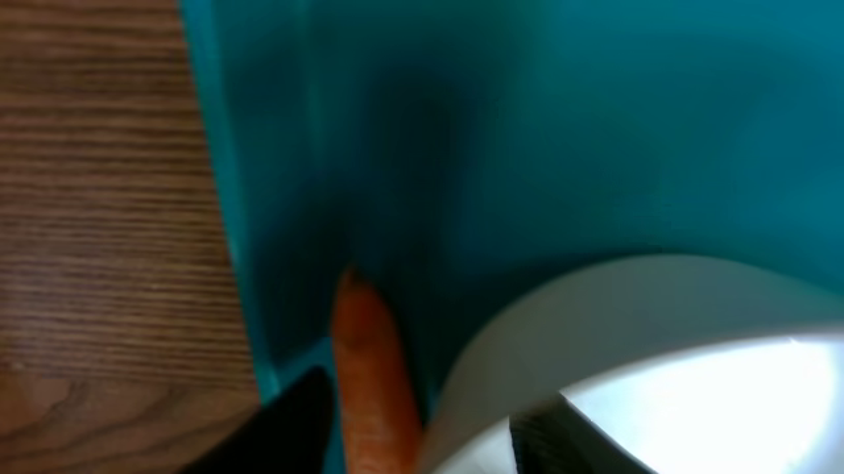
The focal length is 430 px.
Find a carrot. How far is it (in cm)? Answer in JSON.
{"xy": [383, 427], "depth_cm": 9.4}
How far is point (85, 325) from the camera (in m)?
0.124
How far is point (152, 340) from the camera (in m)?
0.124
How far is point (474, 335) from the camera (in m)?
0.113
